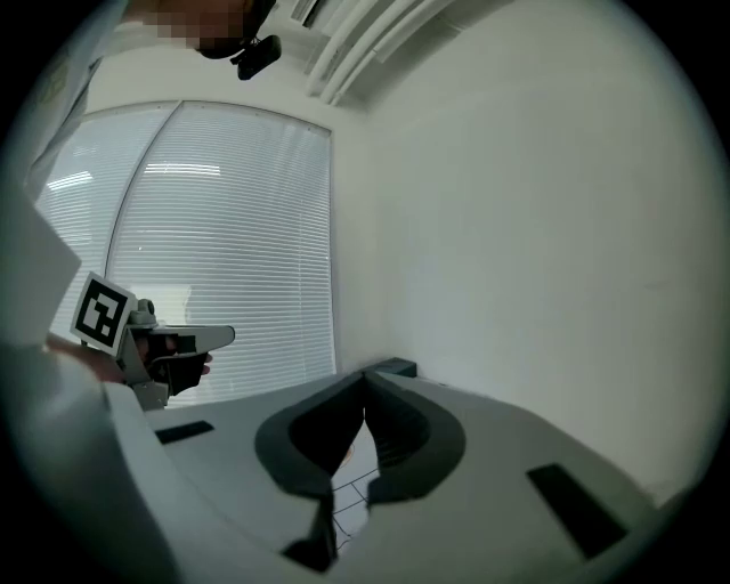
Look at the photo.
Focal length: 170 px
Out of pixel column 232, row 278 and pixel column 358, row 322, which one is the farther away?
pixel column 358, row 322

So how far away from us is pixel column 422, row 300 in this picture in inches?
28.9

Find how much deeper pixel column 373, row 195 is than pixel column 463, row 374 in this image. (in inches)
18.2

